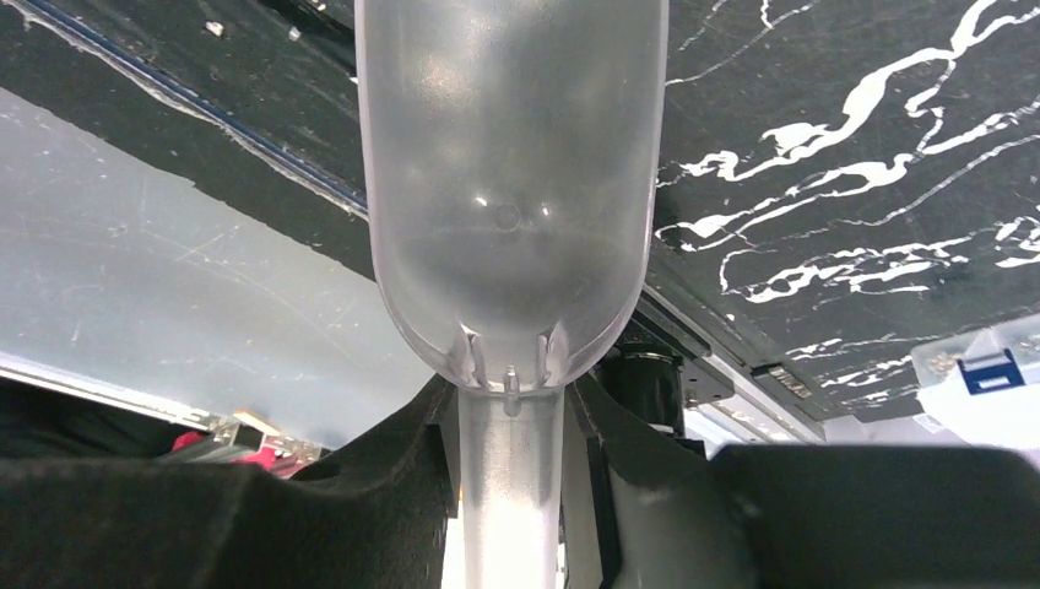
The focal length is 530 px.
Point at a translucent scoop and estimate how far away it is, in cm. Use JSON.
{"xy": [514, 85], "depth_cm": 9.7}
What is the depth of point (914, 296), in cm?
31.5
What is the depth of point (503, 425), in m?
0.112
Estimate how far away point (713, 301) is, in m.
0.335
